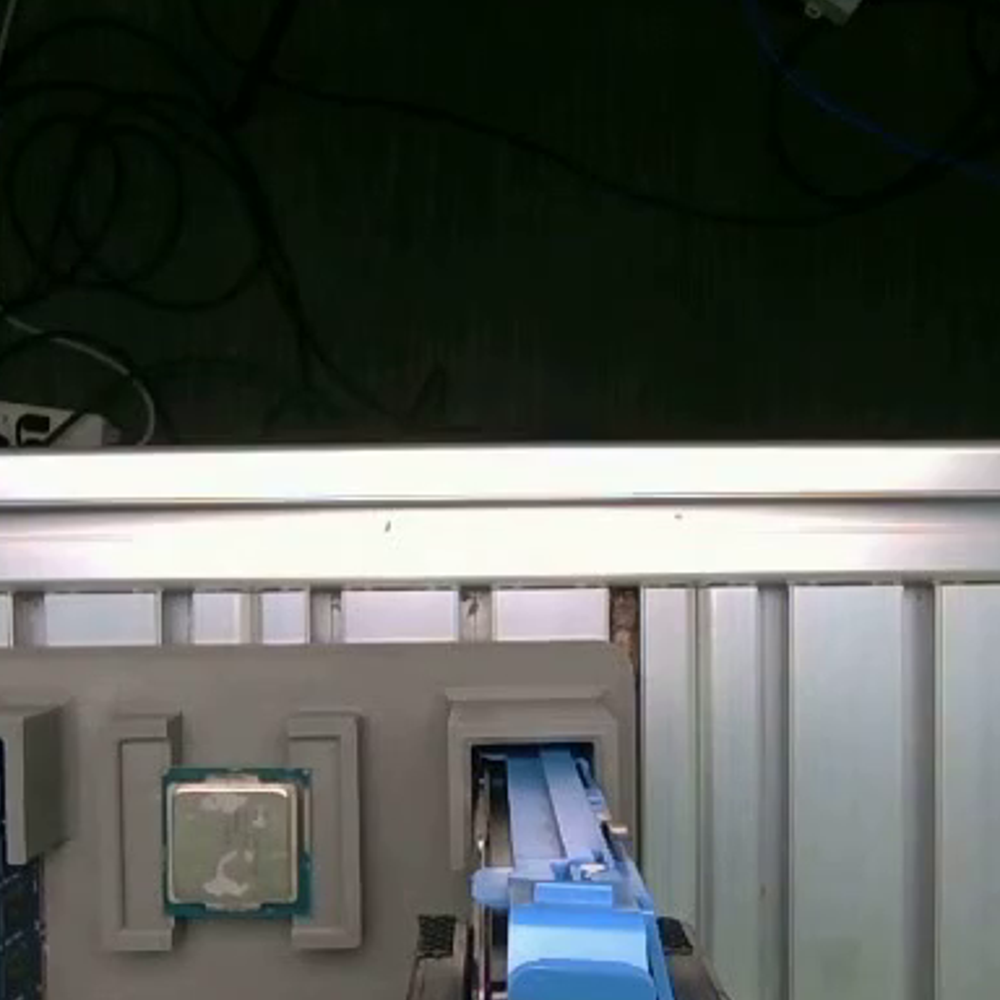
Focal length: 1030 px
Operator: Suppose one were moved onto the camera's line of sight to the other, both keeping their distances. Which of the processor chip at 235,842 or the disk at 571,957 would be blocked?
Robot: The processor chip.
Operator: Suppose a gust pushed the processor chip at 235,842 leftward in the camera's view. Would that bring it nearer to the disk at 571,957 side to side?
Robot: No.
Operator: From the camera's view, which of the two is not the leftmost: the disk at 571,957 or the processor chip at 235,842?
Robot: The disk.
Operator: Does reaching the disk at 571,957 with the camera take a longer move than reaching the processor chip at 235,842?
Robot: No.
